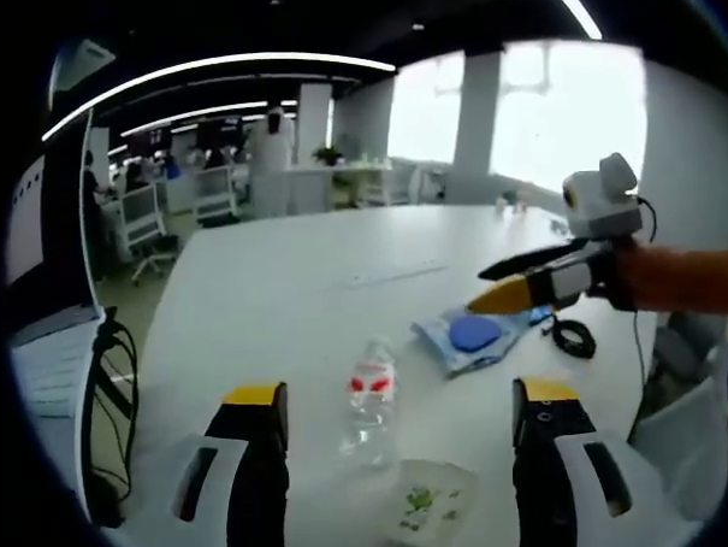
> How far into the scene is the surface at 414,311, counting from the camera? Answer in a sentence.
In this image, the depth of the surface at 414,311 is roughly 18.6 inches.
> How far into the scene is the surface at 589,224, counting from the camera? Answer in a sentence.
In this image, the depth of the surface at 589,224 is roughly 5.8 inches.
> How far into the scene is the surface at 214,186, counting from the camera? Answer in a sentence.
In this image, the depth of the surface at 214,186 is roughly 87.9 inches.
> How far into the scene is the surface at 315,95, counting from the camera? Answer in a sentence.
In this image, the depth of the surface at 315,95 is roughly 179.0 inches.
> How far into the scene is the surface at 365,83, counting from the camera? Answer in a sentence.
In this image, the depth of the surface at 365,83 is roughly 175.5 inches.
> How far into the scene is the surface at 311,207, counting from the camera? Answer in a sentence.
In this image, the depth of the surface at 311,207 is roughly 53.4 inches.
